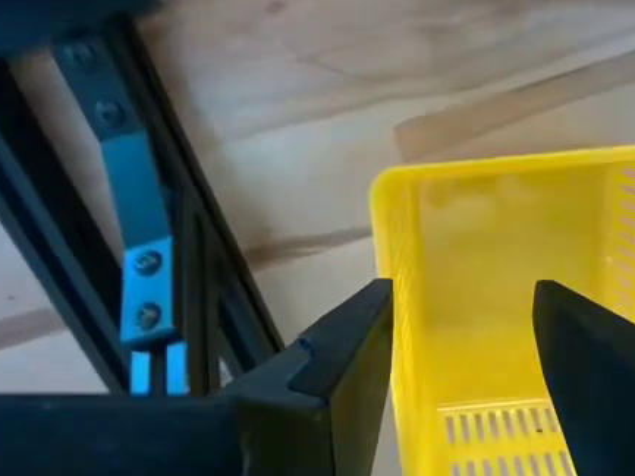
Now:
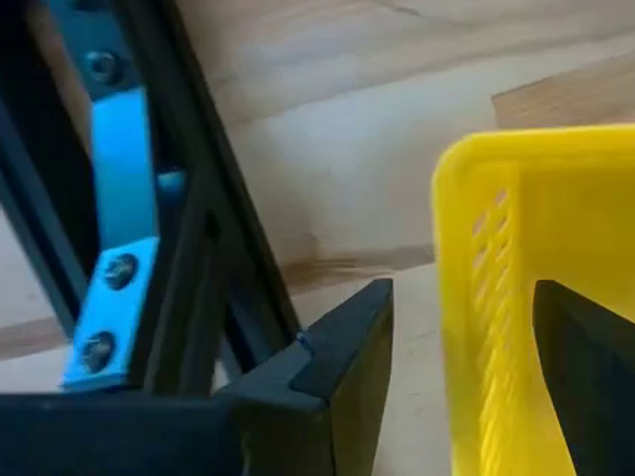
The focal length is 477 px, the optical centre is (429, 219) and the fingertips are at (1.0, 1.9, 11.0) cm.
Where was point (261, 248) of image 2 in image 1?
[229, 239]
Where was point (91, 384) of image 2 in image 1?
[150, 336]
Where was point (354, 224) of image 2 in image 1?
[297, 219]
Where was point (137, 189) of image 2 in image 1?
[153, 206]
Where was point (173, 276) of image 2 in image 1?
[185, 263]
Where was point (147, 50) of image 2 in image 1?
[143, 102]
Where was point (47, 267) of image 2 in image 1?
[45, 265]
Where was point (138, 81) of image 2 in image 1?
[139, 126]
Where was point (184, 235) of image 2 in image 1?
[185, 234]
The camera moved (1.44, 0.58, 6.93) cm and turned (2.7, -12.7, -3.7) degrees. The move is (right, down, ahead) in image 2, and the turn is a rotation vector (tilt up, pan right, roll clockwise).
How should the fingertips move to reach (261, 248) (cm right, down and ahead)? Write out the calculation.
In image 1: (229, 239)
Lens distortion: small
With the camera's turn undone = (229, 239) rotated by (-2.7, 12.7, 3.7) degrees = (343, 251)
Shift in x = 343 − 261 = 82 px
Pixels from centre = 343 − 429 = -86 px
Depth = (focal length × move right − pixels from centre × move ahead) / shift = (477 × 1.44 − (-86) × 6.93) / 82 = (686.88 − (-595.98)) / 82 = 1282.86 / 82 = 15.6 cm
Right of the camera = (x − centre x) × depth / focal length = (261 − 429) × 15.6 / 477 = -5.5 cm
Down from the camera = (y − centre y) × depth / focal length = (248 − 219) × 15.6 / 477 = 0.9 cm
Offset = (right, down, depth) − fingertips = (-5.5, 0.9, 15.6) − (1.0, 1.9, 11.0) = (-6.5, -1.0, 4.6) cm
Between the fingers? no
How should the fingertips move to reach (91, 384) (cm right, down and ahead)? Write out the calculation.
In image 1: (150, 336)
Lens distortion: small
With the camera's turn undone = (150, 336) rotated by (-2.7, 12.7, 3.7) degrees = (268, 334)
Shift in x = 268 − 91 = 177 px
Pixels from centre = 268 − 429 = -161 px
Depth = (focal length × move right − pixels from centre × move ahead) / shift = (477 × 1.44 − (-161) × 6.93) / 177 = (686.88 − (-1115.73)) / 177 = 1802.61 / 177 = 10.2 cm
Right of the camera = (x − centre x) × depth / focal length = (91 − 429) × 10.2 / 477 = -7.2 cm
Down from the camera = (y − centre y) × depth / focal length = (384 − 219) × 10.2 / 477 = 3.5 cm
Offset = (right, down, depth) − fingertips = (-7.2, 3.5, 10.2) − (1.0, 1.9, 11.0) = (-8.2, 1.6, -0.8) cm
Between the fingers? no
